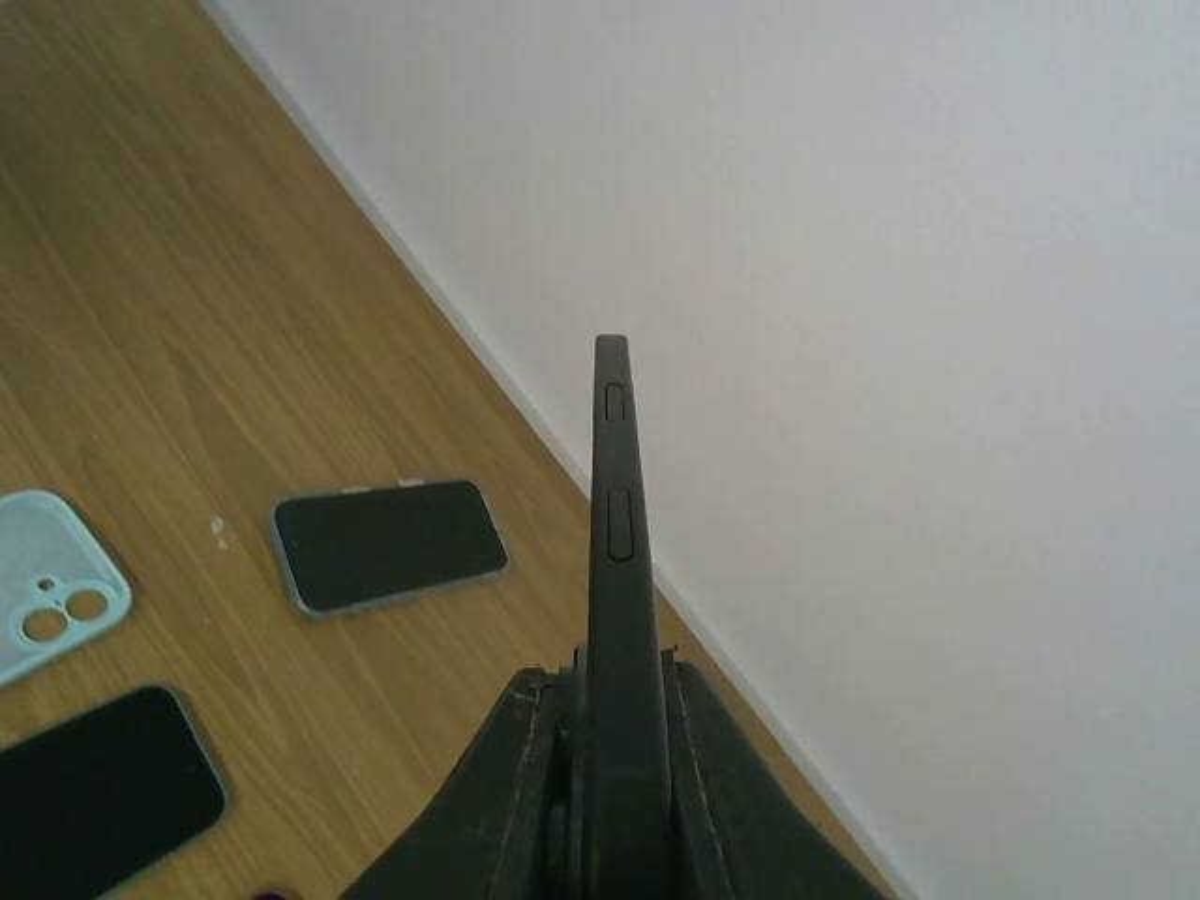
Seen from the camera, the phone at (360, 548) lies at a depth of 17 inches.
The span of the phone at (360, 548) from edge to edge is 3 inches.
